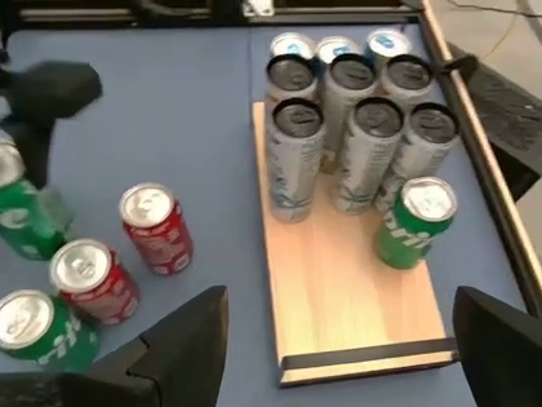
Seen from the wrist camera, the red can seen at (149, 207) is offset from the fingertips by 18 cm to the left.
The camera sees the red can seen at (149, 207) at a depth of 44 cm.
Taken left-right from the claw, the green Sprite can seen at (25, 212) is located 27 cm to the left.
Along the tool axis, the green Sprite can seen at (25, 212) sits beyond the tool tip by 27 cm.
